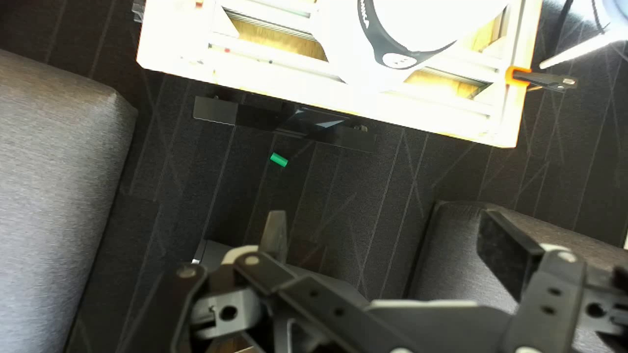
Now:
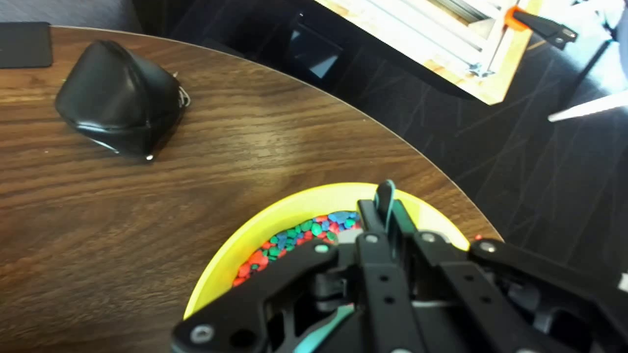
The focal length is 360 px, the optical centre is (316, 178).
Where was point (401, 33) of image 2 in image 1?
[412, 120]
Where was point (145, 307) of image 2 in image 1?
out of view
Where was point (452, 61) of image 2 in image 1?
[464, 129]
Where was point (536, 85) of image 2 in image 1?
hidden
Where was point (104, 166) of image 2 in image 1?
out of view
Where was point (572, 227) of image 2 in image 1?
[579, 164]
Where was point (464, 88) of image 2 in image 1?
[477, 141]
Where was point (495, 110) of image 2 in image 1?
hidden
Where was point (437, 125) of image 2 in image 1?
hidden
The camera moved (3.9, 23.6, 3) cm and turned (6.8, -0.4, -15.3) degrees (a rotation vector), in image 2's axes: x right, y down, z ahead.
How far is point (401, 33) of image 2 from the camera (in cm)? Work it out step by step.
Match in image 1: (412, 120)
Lens distortion: small
Corrected for the turn = (412, 120) rotated by (-6.8, 0.4, 15.3) degrees = (420, 190)
Parallax in y = 190 - 33 = 157 px
Pixels from centre = 190 - 178 = 12 px
Depth = (focal length * move down - pixels from centre * move ahead) / parallax = (360 * 23.6 - 12 * 3) / 157 = (8496 - 36) / 157 = 8460 / 157 = 53.9 cm
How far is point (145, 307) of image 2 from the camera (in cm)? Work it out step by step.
Match in image 1: out of view, so can't triangulate
Depth: about 22.9 cm
